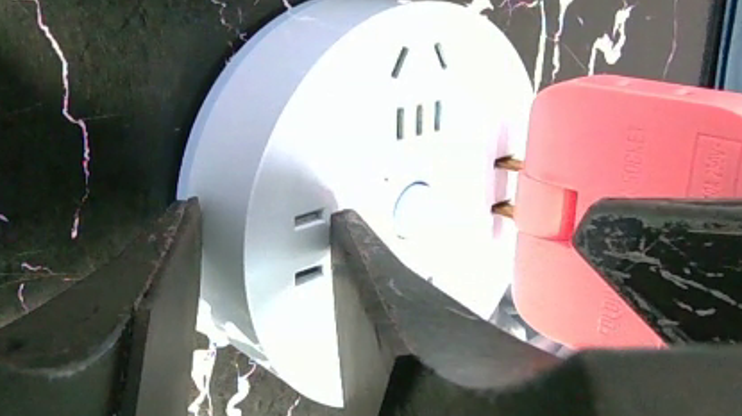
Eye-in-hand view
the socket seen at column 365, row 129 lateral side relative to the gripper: right
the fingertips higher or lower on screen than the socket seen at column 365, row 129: lower
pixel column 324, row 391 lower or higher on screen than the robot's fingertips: lower
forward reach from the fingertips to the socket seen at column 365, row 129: 18 mm
